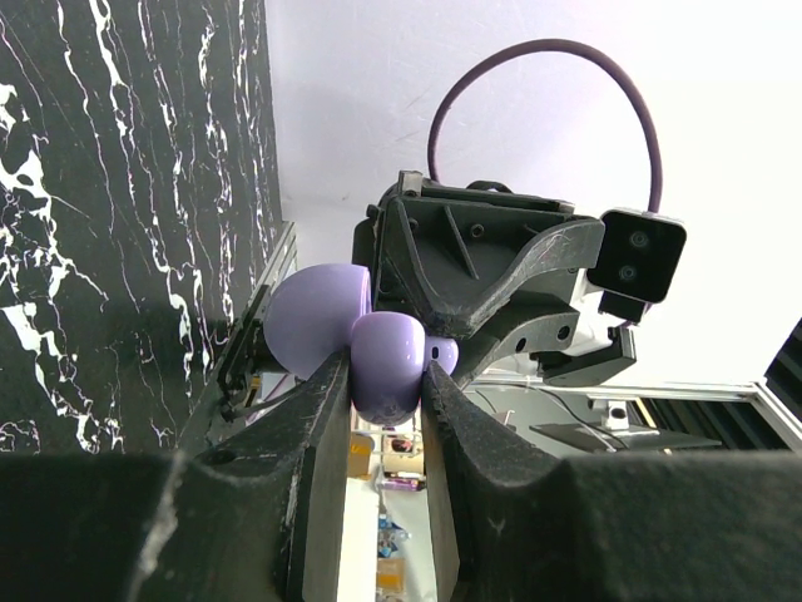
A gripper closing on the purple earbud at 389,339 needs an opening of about 1.9 centimeters.
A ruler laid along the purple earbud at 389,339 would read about 3.2 centimeters.
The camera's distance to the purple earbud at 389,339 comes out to 13.3 centimeters.
